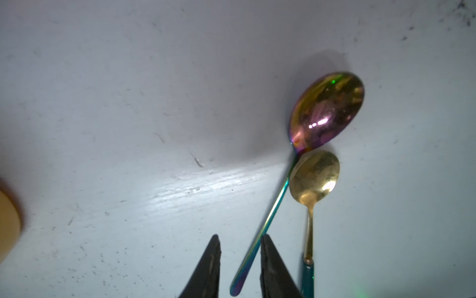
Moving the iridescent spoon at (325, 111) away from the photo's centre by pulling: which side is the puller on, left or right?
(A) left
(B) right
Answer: (B)
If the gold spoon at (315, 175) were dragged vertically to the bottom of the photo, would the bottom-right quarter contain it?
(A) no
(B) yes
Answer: (B)
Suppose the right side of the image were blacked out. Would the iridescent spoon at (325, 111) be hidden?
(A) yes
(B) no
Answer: (A)
